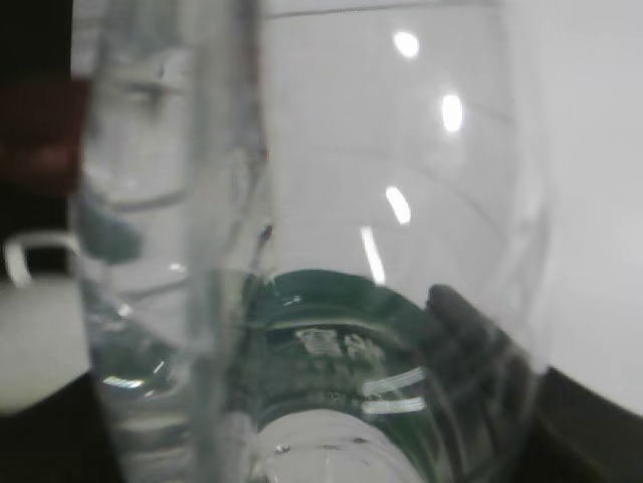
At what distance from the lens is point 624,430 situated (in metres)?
0.06

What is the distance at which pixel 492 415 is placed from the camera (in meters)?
0.08

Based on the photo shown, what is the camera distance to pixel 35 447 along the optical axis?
0.199 ft

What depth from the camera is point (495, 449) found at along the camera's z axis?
0.259 feet

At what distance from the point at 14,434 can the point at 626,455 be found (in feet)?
0.25

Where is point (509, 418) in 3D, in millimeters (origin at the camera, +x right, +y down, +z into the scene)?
(28, 29, 74)

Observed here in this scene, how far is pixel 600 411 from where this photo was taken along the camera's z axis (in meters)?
0.07

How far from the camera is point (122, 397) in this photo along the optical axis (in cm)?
7.4

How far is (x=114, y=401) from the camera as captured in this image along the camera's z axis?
0.240 ft

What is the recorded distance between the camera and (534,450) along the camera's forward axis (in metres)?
0.07

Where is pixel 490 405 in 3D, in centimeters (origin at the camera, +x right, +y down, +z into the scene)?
(2.8, 3.0, 8.2)

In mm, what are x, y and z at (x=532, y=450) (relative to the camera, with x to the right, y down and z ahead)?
(28, 30, 65)

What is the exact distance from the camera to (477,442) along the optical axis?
0.09 meters
